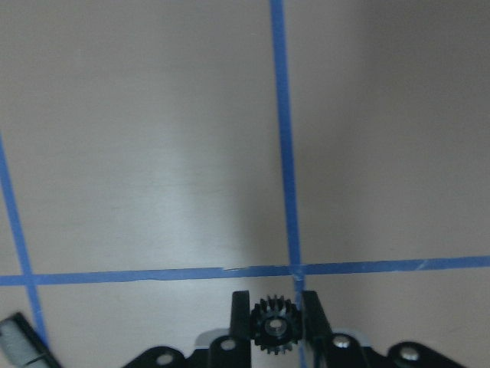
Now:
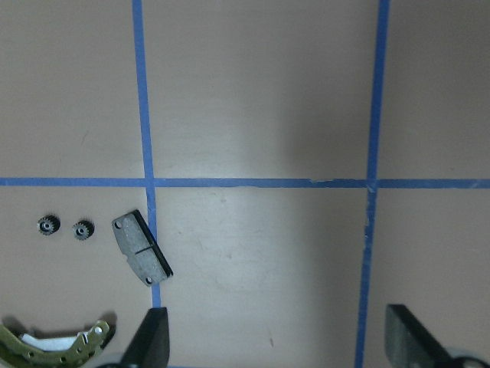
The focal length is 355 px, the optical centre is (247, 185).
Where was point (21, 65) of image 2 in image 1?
out of view
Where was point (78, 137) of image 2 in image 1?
out of view
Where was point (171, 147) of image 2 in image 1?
[50, 238]
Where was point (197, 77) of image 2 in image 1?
[69, 154]
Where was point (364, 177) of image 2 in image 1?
[287, 263]
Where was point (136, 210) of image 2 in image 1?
[18, 313]
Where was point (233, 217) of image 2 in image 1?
[136, 315]
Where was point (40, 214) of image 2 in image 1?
out of view
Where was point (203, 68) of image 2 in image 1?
[75, 143]
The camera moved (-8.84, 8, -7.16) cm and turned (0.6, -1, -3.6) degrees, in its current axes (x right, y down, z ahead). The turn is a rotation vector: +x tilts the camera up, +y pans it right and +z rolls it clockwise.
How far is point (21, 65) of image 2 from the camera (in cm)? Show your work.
Match in image 1: out of view, so can't triangulate
Depth by eye: about 38.0 cm
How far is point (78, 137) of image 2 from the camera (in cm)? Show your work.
Match in image 1: out of view, so can't triangulate
Depth by eye: about 39.2 cm
